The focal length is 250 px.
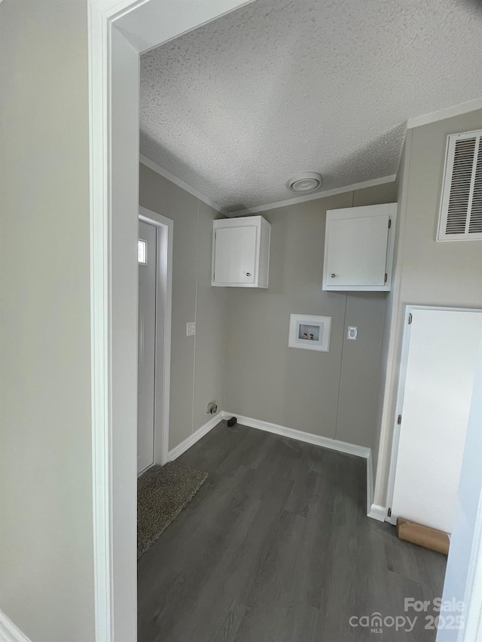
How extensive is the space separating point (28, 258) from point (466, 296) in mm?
2096

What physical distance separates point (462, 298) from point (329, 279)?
93 centimetres

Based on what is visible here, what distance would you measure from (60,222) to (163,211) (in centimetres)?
134

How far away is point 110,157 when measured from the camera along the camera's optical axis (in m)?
0.65

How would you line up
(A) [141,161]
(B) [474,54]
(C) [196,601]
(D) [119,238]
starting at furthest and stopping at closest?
(A) [141,161]
(C) [196,601]
(B) [474,54]
(D) [119,238]

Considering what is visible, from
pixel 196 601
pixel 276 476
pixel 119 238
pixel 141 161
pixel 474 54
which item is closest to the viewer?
pixel 119 238

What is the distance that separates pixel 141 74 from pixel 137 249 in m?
0.99

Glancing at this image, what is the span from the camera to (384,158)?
1.88 metres

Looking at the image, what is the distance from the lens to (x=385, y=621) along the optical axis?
1.19 m

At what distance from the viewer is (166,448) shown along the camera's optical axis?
222 cm

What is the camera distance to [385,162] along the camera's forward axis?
1.95 meters

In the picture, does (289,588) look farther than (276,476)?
No

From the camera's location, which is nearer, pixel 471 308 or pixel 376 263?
pixel 471 308

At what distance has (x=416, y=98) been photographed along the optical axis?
50.9 inches

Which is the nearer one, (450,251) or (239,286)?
(450,251)

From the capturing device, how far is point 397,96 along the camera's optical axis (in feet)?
4.17

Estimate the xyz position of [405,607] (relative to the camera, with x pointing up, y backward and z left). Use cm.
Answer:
(-142, -125, -81)

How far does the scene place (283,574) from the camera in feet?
4.52

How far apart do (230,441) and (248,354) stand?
0.94 metres

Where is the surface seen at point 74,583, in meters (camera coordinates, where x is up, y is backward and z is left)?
(-0.89, -0.85, 0.56)

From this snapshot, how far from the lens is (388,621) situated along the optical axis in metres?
1.20

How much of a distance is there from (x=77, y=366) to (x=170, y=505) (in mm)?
1576

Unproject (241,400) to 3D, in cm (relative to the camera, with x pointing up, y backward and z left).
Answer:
(-94, -301, 0)
